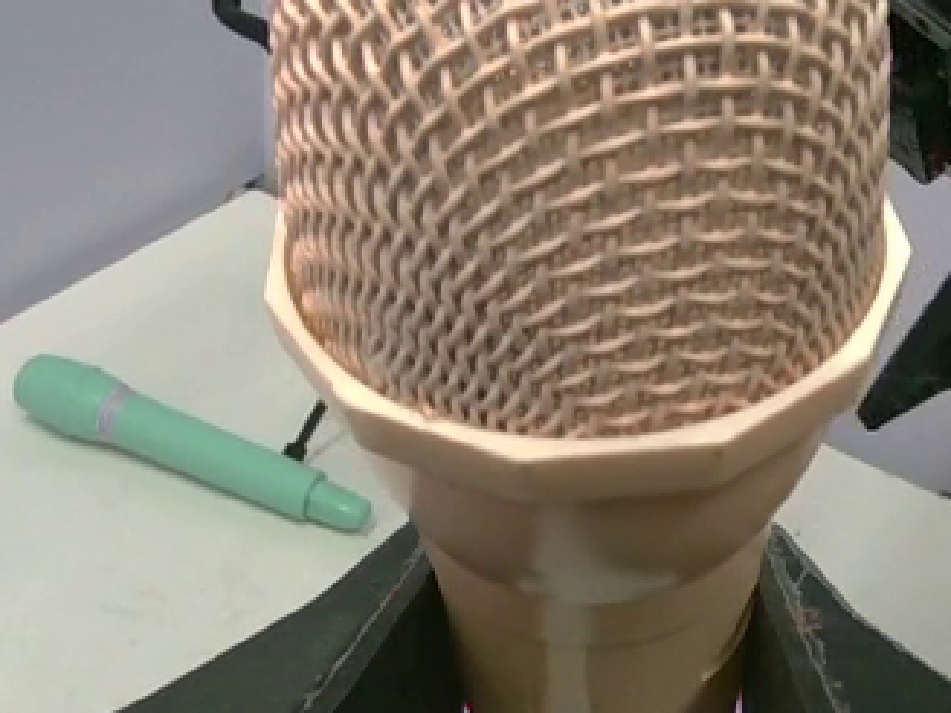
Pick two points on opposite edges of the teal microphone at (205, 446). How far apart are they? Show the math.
Actual size ≈ 23.5 cm
Edges: (15, 378), (370, 506)
Size in the image = √((370 - 15)² + (506 - 378)²) = 377 px
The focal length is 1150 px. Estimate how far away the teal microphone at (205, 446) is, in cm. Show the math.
Depth = focal length × actual size / size in the image = 1150 × 23.5 / 377 = 71.7 cm
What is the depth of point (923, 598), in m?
0.756
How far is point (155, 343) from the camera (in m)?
0.802
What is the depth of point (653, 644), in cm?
10.7
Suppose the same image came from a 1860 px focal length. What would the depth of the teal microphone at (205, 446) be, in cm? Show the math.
Depth = focal length × actual size / size in the image = 1860 × 23.5 / 377 = 115.9 cm
